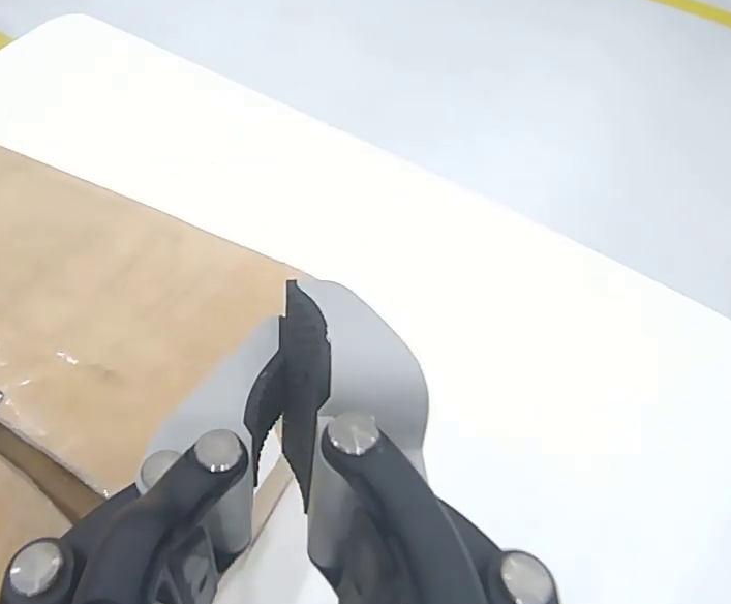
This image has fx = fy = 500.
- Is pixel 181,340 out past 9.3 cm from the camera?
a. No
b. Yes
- b
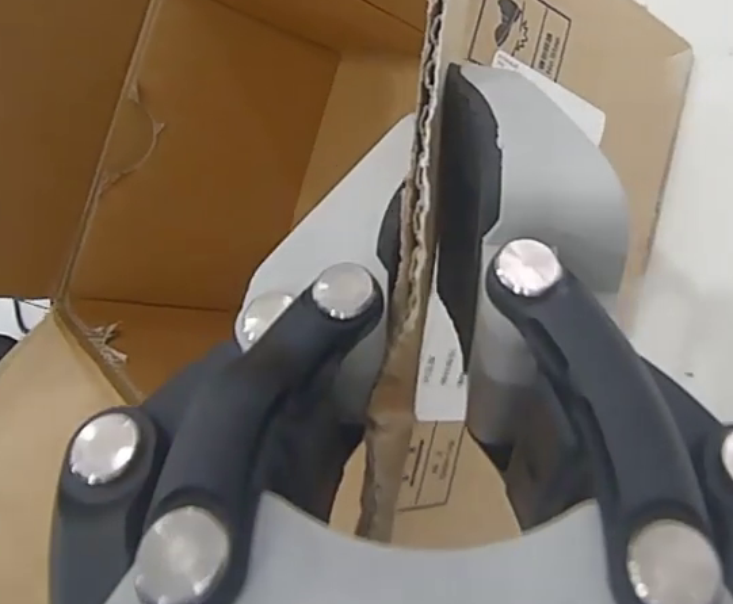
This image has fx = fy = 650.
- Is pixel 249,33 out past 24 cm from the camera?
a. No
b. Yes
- b
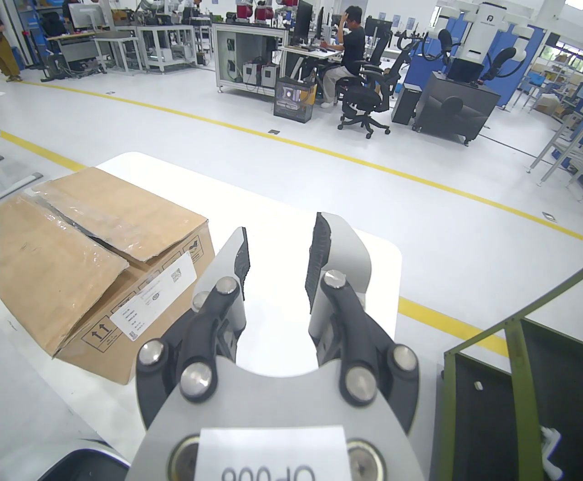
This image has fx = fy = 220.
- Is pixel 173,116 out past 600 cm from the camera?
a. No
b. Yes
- a
